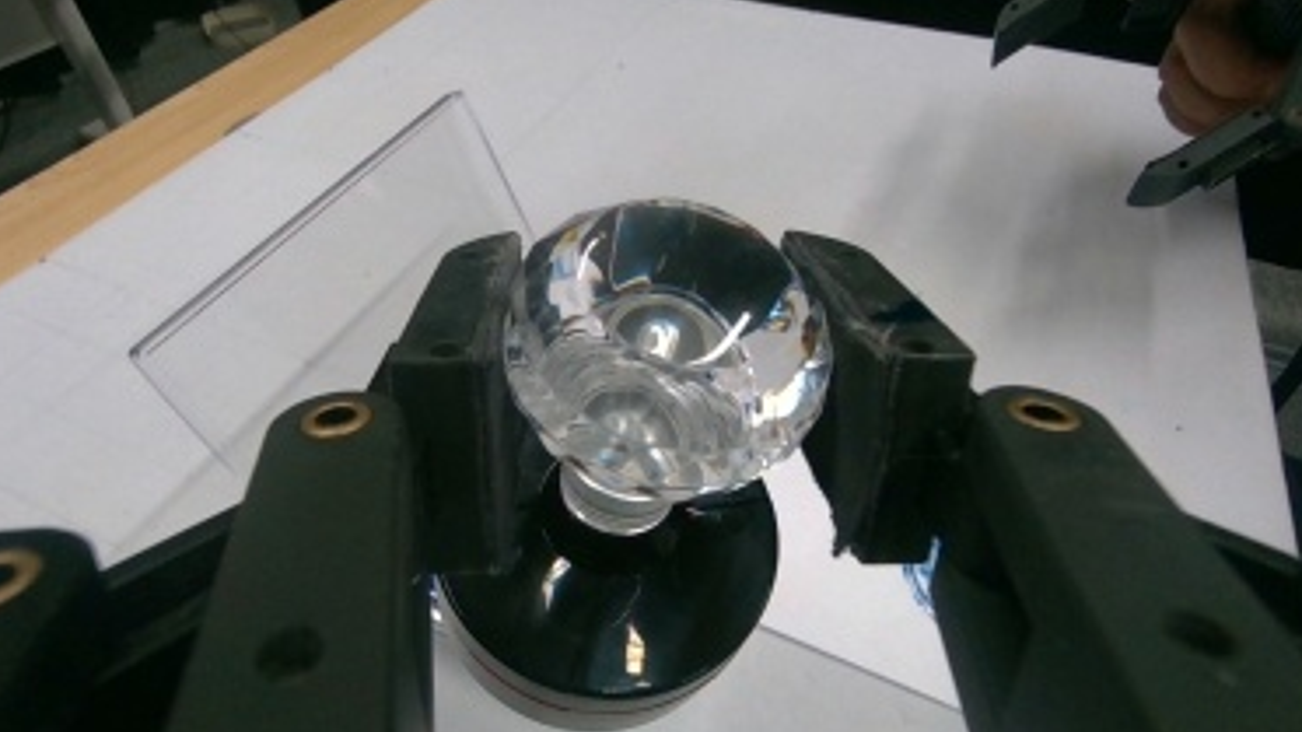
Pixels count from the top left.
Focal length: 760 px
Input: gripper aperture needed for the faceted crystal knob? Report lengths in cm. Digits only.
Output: 3.9
